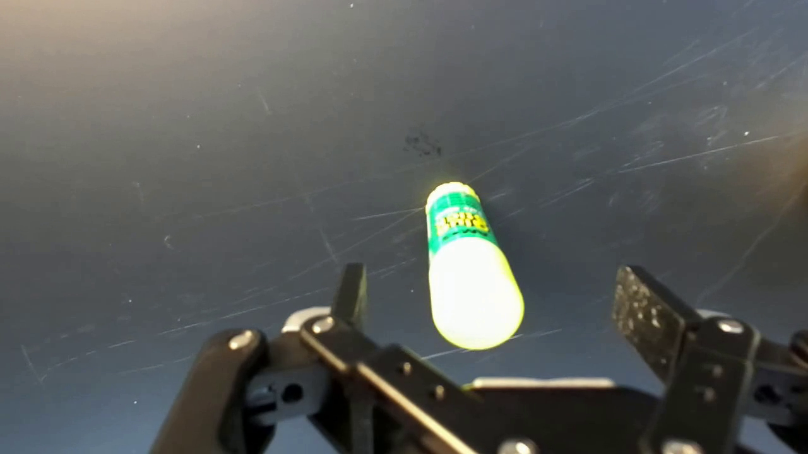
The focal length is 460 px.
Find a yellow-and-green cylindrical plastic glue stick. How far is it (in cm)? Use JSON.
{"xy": [478, 303], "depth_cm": 15.0}
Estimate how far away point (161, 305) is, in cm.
28.5
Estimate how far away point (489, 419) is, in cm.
7.5
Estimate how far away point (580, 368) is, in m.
0.294
